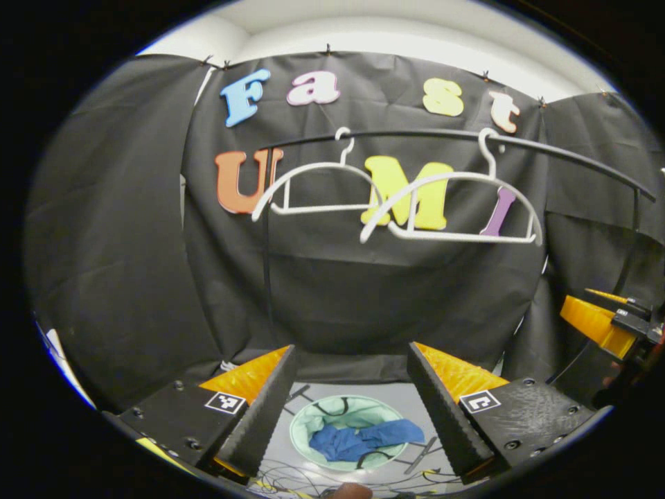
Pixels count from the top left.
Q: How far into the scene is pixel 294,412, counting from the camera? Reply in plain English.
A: Roughly 35.0 inches from the viewpoint.
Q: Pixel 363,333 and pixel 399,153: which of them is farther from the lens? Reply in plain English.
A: Looks like pixel 363,333.
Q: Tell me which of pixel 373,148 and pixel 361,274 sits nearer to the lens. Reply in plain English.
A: Going with pixel 373,148.
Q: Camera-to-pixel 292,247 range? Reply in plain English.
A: 33.0 inches from the camera.
